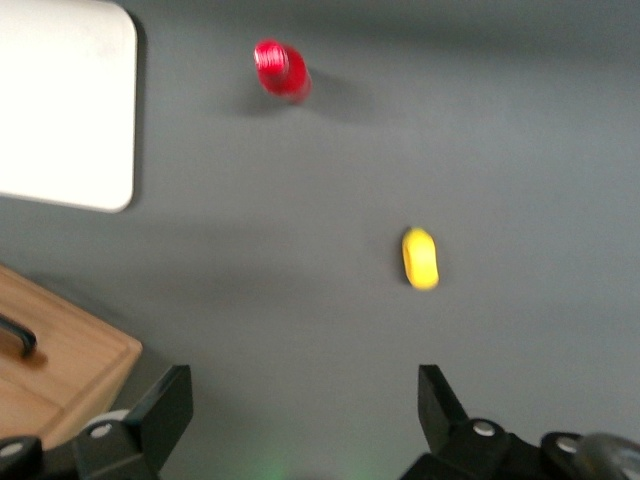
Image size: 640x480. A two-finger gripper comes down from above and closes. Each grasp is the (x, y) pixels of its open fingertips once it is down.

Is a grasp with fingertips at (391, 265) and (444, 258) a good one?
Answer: Yes

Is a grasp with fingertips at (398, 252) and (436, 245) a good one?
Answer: Yes

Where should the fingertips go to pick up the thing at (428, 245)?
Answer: [[396, 258], [438, 253]]

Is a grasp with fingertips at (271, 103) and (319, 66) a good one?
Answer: No

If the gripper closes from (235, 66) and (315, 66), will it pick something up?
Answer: Yes

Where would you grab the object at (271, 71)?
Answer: [[252, 89], [301, 53]]

